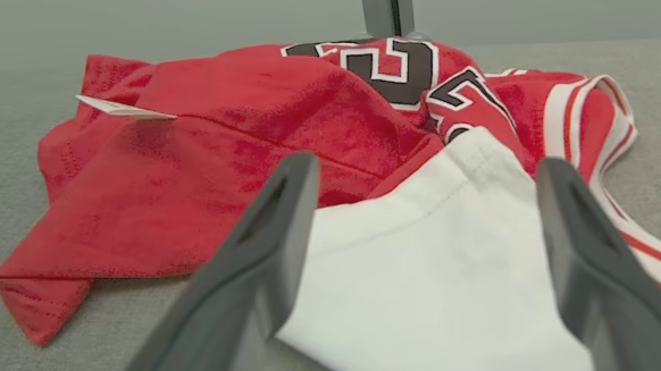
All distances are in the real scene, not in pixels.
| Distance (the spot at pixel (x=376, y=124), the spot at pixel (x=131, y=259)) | 11.7 cm |
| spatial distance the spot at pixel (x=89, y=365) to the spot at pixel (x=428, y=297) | 13.2 cm |
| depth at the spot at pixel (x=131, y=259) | 24.7 cm |
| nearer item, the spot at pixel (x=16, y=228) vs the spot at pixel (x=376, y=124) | the spot at pixel (x=376, y=124) |
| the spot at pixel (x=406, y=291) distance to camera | 19.3 cm |
